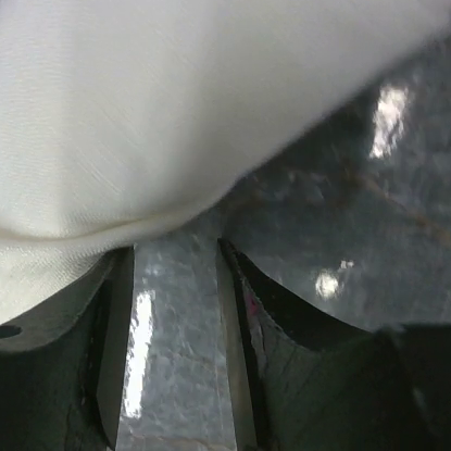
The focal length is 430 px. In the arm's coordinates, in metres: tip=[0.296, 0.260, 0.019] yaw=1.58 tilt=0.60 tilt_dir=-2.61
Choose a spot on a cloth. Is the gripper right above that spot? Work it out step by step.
Cloth: at (150, 62)
Going straight down, the gripper lands at: (182, 239)
Offset right in the image ≈ -0.006 m
Offset up in the image ≈ 0.063 m
Image right, in the arm's axes = (cos(yaw), sin(yaw)) = (cos(1.58), sin(1.58)) = (-0.009, 1.000)
Image up, in the arm's axes = (-sin(yaw), cos(yaw)) = (-1.000, -0.009)
Move = offset right · image right + offset up · image up = -0.006 · (-0.009, 1.000) + 0.063 · (-1.000, -0.009) = (-0.063, -0.007) m
Goal = tip + move = (0.296, 0.260) + (-0.063, -0.007) = (0.233, 0.253) m
Distance to move = √((-0.063)² + (-0.007)²) = 0.063 m
Lined up (within 0.02 m)? 0.063 ≥ 0.02, so no
